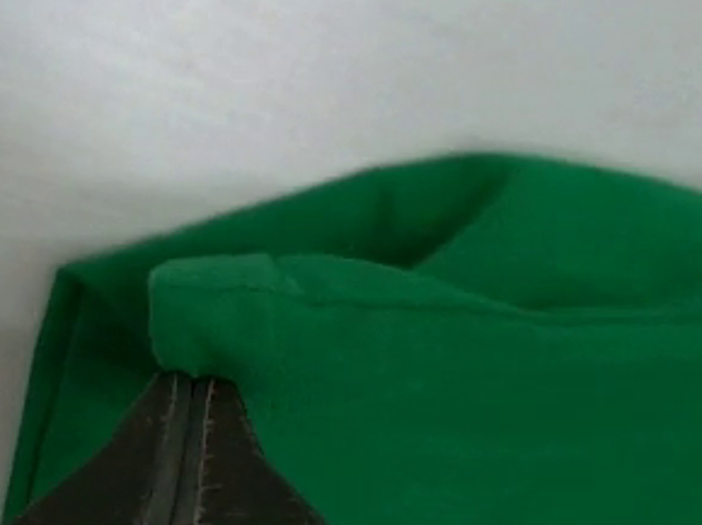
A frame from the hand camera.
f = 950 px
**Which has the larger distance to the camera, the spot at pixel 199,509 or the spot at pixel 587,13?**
the spot at pixel 587,13

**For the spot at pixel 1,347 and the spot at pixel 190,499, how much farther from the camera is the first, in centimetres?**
8.8 centimeters

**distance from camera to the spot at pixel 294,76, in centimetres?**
18.8 centimeters

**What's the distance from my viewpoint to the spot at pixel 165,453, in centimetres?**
10.6 centimeters

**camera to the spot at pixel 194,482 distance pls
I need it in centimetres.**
9.7 centimeters

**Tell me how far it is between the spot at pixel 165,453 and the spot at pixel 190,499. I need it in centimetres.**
1.4 centimeters

